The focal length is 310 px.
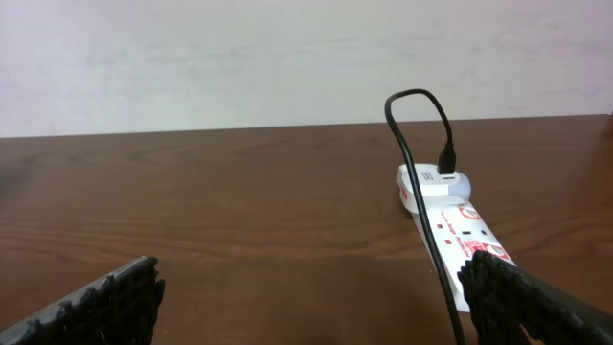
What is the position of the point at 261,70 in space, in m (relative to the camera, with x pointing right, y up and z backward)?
(-0.079, 0.185, -0.571)

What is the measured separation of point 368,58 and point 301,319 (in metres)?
0.454

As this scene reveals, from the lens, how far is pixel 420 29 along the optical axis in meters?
0.527

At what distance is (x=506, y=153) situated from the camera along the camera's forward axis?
0.478 meters

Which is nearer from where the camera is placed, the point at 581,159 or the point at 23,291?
the point at 23,291

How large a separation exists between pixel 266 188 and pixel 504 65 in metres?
0.478

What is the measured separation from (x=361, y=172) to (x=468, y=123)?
0.917ft

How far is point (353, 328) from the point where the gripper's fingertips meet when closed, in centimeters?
18.8

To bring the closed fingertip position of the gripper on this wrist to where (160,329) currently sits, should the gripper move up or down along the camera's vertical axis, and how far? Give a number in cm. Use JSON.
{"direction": "down", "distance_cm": 10.0}

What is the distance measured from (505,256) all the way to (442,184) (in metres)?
0.086

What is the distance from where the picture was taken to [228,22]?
53.0cm

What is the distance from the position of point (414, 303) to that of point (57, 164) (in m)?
0.616

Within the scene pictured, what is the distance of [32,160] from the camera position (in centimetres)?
56.7

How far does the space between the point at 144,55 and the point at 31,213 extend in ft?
1.029

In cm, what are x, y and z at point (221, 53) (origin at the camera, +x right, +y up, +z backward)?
(-14.7, 21.2, -55.7)

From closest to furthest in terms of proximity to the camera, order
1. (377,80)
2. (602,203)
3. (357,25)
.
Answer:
(602,203) → (357,25) → (377,80)

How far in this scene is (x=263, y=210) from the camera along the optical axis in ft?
1.295

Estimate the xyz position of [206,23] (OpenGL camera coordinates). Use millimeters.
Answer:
(-167, 254, -532)

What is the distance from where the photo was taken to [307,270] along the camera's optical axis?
30.8 centimetres

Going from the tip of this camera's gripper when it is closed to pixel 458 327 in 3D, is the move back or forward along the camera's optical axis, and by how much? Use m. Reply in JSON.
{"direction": "forward", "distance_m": 0.145}

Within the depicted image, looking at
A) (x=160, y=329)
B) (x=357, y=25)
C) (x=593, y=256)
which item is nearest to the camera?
(x=160, y=329)

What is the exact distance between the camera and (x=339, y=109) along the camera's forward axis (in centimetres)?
60.6

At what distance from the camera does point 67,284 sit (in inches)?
12.32

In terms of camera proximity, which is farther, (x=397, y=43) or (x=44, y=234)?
(x=397, y=43)

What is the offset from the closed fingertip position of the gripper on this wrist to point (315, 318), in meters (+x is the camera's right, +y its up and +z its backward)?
(0.010, -0.090, -0.167)

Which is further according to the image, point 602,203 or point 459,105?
point 459,105

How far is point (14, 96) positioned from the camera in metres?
0.611
